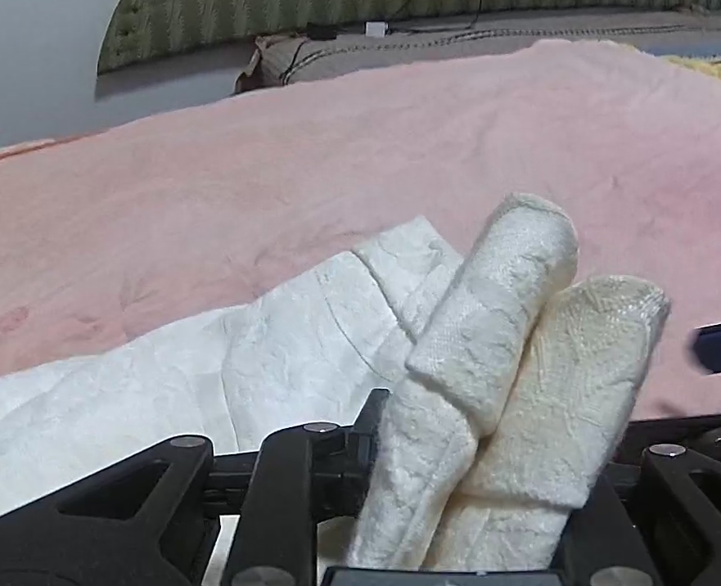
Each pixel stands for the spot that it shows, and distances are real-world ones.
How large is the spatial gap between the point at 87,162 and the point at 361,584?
1.631ft

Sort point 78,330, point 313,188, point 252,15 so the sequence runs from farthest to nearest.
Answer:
point 252,15
point 313,188
point 78,330

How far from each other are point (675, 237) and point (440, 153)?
7.66 inches

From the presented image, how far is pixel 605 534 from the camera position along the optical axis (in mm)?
69

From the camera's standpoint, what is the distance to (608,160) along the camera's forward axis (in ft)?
1.397

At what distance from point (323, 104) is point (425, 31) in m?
0.909

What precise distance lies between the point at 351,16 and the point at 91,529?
1467 mm

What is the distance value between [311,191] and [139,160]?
166mm

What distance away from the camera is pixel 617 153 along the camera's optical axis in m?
0.436

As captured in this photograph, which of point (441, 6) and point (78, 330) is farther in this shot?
point (441, 6)

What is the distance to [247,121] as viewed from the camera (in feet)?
1.722

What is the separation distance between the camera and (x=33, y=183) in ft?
1.495

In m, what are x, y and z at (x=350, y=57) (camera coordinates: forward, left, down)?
(1.119, 0.027, -0.451)

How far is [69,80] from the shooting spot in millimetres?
1277

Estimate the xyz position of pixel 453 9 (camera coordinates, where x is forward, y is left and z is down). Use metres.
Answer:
(1.436, -0.225, -0.726)

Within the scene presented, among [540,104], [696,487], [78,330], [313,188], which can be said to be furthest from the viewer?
[540,104]

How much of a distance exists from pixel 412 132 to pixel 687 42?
121.2 cm

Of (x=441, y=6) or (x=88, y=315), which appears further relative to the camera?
(x=441, y=6)

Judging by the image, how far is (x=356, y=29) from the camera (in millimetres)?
1364

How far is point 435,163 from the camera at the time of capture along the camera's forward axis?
0.437 meters

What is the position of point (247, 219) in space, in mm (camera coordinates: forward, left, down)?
(390, 74, -47)

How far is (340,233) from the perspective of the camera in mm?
363

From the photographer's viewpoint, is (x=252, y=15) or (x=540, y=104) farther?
(x=252, y=15)
